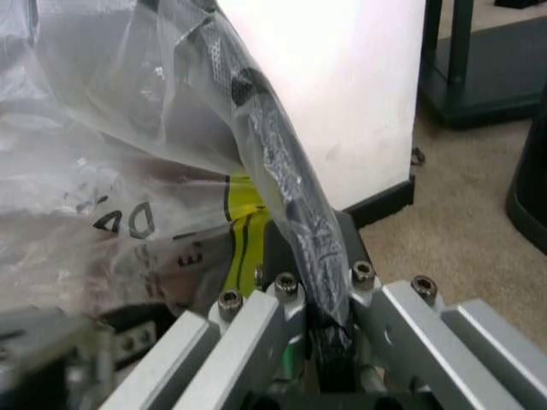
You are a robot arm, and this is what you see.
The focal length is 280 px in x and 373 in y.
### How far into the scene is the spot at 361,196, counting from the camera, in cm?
around 56.0 centimeters

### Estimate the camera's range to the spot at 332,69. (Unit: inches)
around 17.2 inches

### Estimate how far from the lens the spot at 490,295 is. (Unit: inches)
around 17.6 inches

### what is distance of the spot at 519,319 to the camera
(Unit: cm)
around 41.3 centimeters

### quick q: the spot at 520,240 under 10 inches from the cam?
no

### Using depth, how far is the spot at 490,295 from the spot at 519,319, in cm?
around 4.2 centimeters

